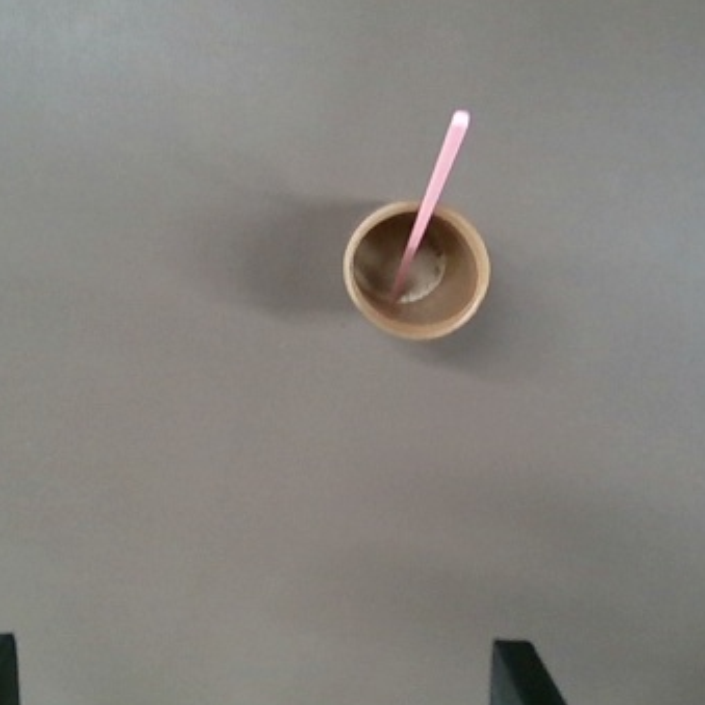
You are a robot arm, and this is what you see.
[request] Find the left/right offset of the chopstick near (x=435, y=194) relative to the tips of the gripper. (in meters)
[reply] 0.078 m to the right.
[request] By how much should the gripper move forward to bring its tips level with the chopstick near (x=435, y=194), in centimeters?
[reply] Roughly 28.1 cm.
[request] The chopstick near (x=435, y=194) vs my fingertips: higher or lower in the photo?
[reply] Higher.
